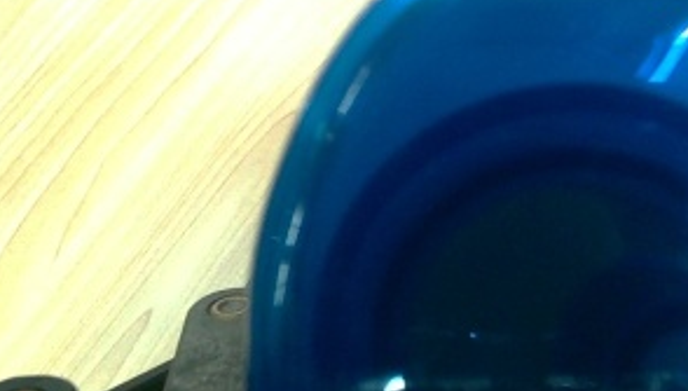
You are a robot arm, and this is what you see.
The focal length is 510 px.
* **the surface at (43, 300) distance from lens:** 8.6 inches
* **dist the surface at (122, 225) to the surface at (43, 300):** 1.7 inches
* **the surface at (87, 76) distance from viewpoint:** 9.1 inches
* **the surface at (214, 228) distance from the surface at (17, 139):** 3.8 inches
